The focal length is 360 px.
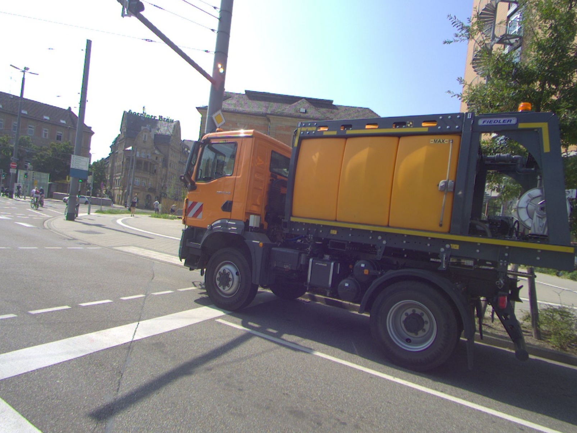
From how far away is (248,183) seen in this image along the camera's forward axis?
5941 millimetres

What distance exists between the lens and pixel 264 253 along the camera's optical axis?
5544mm

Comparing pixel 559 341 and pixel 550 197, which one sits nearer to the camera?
pixel 550 197

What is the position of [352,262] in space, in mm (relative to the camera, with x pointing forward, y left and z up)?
(5177, -930, -640)

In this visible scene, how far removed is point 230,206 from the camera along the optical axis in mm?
6051

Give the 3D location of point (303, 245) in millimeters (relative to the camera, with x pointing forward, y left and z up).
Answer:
(7058, -293, -549)

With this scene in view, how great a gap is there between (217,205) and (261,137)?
137 centimetres

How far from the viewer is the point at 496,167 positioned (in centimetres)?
594

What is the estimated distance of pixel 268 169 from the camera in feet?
20.7

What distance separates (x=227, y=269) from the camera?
6.01m

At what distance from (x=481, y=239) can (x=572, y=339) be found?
3936 millimetres

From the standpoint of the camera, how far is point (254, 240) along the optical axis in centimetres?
567

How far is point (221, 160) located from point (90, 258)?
18.3ft

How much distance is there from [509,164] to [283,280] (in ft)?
13.6

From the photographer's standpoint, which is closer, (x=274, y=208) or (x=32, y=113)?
(x=274, y=208)

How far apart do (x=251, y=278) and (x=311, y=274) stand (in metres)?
0.96

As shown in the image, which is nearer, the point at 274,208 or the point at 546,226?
the point at 546,226

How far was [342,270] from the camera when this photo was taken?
17.1 feet

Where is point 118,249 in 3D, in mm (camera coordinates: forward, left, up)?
(12226, 5899, -1095)

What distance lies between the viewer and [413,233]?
4418 millimetres

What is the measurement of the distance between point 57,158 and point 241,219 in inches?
3059

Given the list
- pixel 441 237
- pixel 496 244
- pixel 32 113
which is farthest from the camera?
pixel 32 113

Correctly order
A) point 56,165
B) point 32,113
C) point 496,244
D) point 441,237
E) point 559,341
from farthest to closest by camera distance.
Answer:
point 32,113, point 56,165, point 559,341, point 441,237, point 496,244
